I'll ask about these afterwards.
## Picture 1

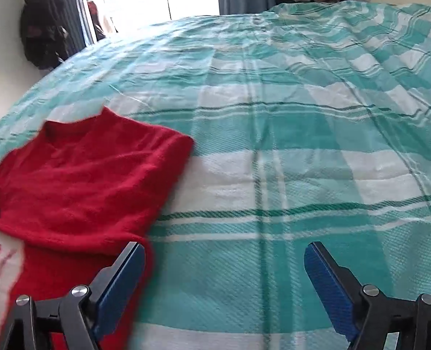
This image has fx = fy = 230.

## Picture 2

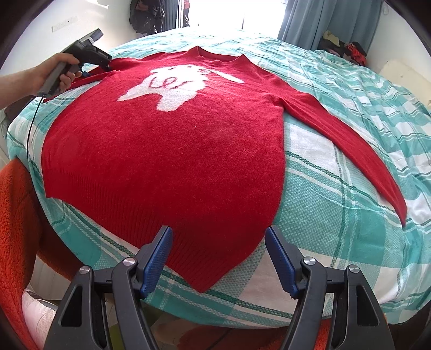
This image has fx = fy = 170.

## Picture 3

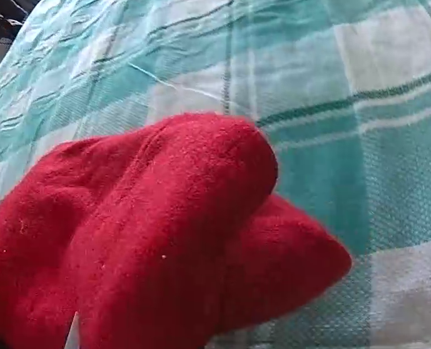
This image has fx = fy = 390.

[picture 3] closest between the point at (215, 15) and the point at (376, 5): the point at (376, 5)
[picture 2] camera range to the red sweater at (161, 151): 14.5 cm
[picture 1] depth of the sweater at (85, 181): 22.3 cm
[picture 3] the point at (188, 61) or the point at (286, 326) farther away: the point at (188, 61)
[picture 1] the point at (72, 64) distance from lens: 75.2 cm
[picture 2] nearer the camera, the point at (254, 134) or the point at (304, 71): the point at (254, 134)
